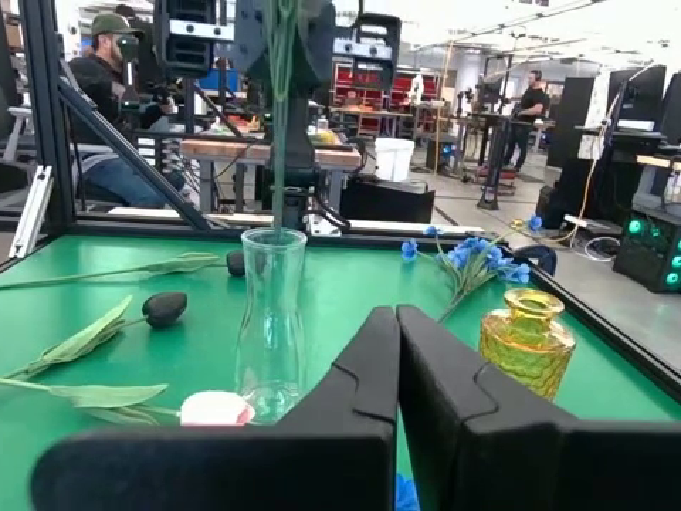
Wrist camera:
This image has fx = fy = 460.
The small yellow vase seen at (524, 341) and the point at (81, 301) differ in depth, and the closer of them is the small yellow vase seen at (524, 341).
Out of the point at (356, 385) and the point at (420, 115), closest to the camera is the point at (356, 385).
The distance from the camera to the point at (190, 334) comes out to 0.46m.
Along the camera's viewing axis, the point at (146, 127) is 2.11m out.
